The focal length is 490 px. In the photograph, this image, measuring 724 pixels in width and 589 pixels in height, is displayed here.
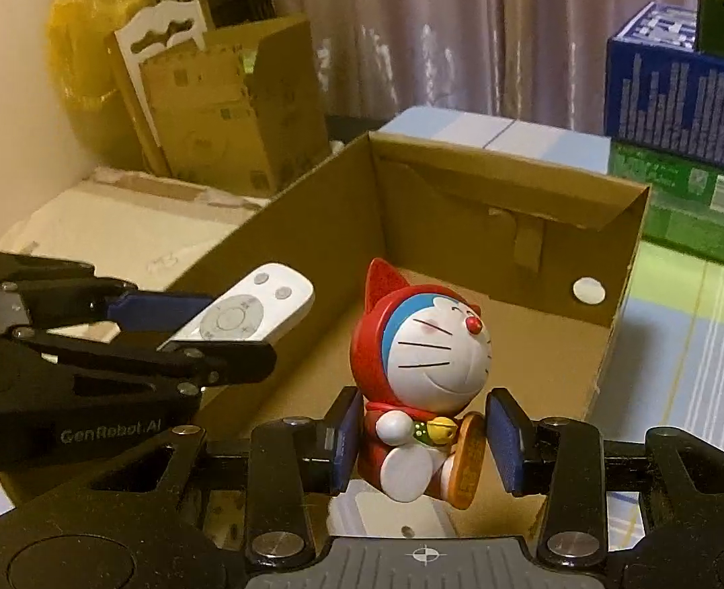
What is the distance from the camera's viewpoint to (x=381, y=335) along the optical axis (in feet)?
0.43

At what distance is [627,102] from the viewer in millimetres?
344

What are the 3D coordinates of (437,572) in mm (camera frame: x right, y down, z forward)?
(8, 34, 54)

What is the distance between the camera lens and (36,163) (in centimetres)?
131.9

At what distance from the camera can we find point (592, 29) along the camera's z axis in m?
1.14

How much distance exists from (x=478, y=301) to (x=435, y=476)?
28.3 centimetres

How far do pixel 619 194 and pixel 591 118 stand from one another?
123.9 centimetres

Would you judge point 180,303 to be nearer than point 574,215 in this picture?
Yes

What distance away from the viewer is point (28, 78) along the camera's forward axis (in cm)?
118.0

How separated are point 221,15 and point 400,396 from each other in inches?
72.99

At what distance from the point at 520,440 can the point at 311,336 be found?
297 mm

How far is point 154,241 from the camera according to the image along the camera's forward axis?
1.09 meters

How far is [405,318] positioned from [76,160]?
1684 millimetres

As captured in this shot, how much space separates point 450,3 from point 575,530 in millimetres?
1591

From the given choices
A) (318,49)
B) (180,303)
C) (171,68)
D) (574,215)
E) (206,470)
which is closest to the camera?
(206,470)

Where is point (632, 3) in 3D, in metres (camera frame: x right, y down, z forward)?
(0.695, -0.776, 1.031)

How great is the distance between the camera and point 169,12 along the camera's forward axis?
4.088 feet

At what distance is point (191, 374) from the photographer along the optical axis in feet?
0.56

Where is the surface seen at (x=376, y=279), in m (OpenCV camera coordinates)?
(0.004, -0.004, 0.144)

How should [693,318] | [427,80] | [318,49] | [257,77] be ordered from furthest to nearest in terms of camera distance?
[318,49] → [427,80] → [257,77] → [693,318]

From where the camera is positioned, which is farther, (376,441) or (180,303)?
(180,303)

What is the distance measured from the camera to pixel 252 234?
305 mm

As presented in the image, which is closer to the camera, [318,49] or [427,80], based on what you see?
[427,80]
